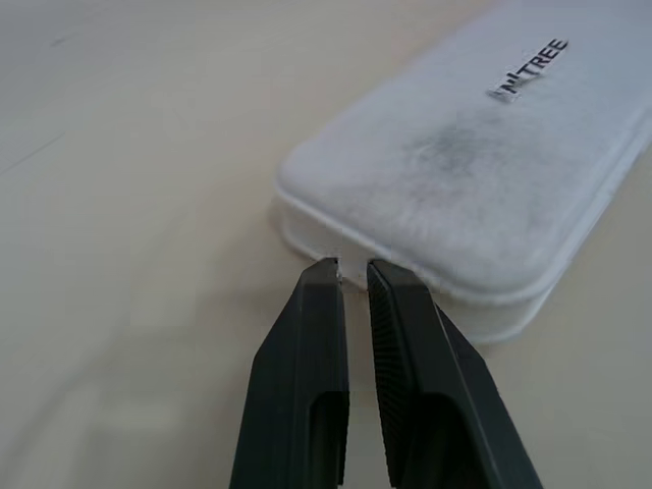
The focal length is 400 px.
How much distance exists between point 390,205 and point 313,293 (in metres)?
0.036

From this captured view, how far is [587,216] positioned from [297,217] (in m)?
0.078

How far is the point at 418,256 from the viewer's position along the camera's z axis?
9.4 centimetres

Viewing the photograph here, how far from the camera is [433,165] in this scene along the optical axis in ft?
0.361

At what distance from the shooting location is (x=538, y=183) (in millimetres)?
105

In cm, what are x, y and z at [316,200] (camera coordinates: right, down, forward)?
(-0.3, -1.2, 10.7)

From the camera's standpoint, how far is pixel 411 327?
66mm

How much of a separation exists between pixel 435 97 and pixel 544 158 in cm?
4.2

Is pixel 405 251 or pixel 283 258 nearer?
pixel 405 251

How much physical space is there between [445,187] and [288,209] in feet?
0.142

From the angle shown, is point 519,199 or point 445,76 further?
point 445,76

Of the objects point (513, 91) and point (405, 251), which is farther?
point (513, 91)

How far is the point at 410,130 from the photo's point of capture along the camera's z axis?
0.122 m

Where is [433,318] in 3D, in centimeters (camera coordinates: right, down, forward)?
(1.8, 1.2, 6.9)

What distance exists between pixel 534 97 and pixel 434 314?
10.0cm

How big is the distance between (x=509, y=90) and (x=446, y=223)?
69 mm

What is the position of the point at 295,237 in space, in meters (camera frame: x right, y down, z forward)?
(-0.009, -0.003, 0.125)

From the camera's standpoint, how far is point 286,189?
0.371 ft

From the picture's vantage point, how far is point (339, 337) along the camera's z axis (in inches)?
2.63

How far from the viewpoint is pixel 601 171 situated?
111 millimetres

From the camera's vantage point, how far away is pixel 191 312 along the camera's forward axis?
0.122m
